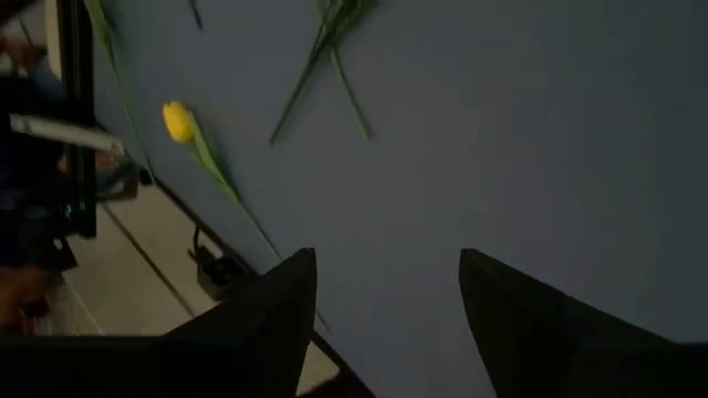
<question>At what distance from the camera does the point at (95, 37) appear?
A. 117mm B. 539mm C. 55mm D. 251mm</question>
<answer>B</answer>
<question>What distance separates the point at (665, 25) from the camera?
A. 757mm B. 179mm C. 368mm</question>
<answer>B</answer>
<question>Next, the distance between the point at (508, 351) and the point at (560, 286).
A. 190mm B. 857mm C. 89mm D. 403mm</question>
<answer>A</answer>
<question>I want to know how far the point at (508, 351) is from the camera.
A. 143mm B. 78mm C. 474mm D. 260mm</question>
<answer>B</answer>
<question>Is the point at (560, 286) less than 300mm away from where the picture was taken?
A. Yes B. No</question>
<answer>A</answer>
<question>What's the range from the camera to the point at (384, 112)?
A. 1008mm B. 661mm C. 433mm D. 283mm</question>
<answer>D</answer>
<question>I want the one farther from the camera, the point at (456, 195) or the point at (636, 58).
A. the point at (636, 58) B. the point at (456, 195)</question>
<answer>B</answer>
